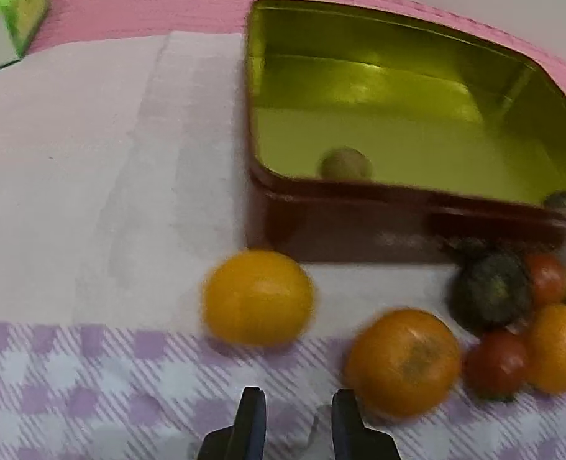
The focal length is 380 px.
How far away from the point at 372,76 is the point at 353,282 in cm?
17.8

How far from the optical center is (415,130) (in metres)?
0.236

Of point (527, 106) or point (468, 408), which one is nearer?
point (468, 408)

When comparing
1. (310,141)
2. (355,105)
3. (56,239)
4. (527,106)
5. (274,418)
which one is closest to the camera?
(274,418)

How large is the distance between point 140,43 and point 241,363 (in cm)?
26.3

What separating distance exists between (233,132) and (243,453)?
171 millimetres

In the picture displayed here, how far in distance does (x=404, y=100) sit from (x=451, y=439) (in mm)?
220

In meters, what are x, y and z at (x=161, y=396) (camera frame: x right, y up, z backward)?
(-0.046, -0.060, -0.128)

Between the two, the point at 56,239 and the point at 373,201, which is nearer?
the point at 373,201

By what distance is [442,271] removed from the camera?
17.2cm

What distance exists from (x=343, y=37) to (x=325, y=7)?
2.9cm

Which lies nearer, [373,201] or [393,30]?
[373,201]

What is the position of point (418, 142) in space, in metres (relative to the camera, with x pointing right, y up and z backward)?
(0.085, 0.058, -0.229)

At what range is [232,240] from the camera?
0.558 feet

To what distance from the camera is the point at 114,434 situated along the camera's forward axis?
0.117 meters

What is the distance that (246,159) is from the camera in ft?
0.450

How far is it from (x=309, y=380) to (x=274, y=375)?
0.014m

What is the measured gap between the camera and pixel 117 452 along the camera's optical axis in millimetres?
113

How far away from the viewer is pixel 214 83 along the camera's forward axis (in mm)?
238

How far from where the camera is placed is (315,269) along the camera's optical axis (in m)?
0.165

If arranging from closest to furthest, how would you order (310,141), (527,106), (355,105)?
(310,141) → (355,105) → (527,106)

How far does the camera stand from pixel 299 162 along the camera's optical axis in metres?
0.204

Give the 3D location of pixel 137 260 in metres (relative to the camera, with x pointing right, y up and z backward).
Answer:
(-0.064, -0.012, -0.160)
